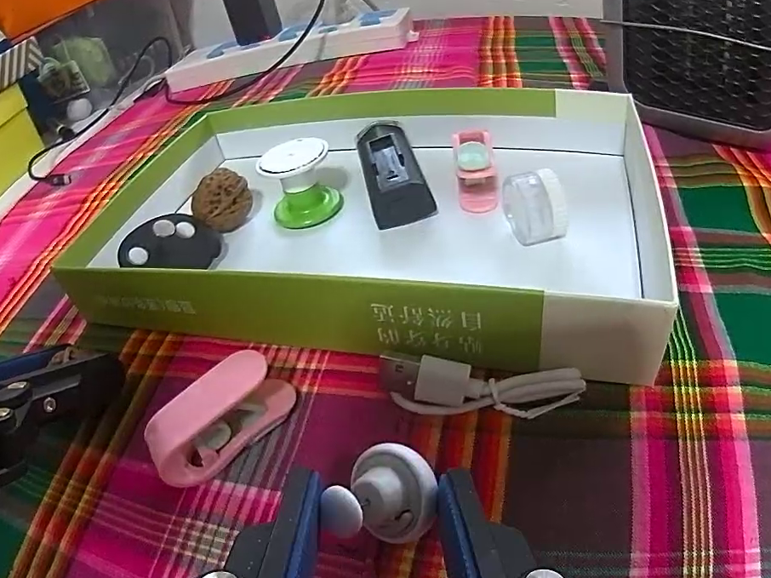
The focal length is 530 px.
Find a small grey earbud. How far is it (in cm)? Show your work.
Position in the image: (396, 501)
Edges: (375, 534), (384, 444)
Span in the image = √((384 - 375)² + (534 - 444)²) = 90 px
Real span ≈ 2.2 cm
Distance = focal length × real span / span in the image = 530 × 2.2 / 90 = 13.0 cm
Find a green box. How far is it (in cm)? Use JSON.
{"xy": [294, 310], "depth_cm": 16.7}
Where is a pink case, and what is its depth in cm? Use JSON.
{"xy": [217, 429], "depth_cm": 15.2}
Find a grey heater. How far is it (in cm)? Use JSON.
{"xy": [706, 29], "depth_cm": 18.5}
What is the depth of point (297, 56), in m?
0.432
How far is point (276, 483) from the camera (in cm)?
15.2
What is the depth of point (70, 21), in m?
0.443
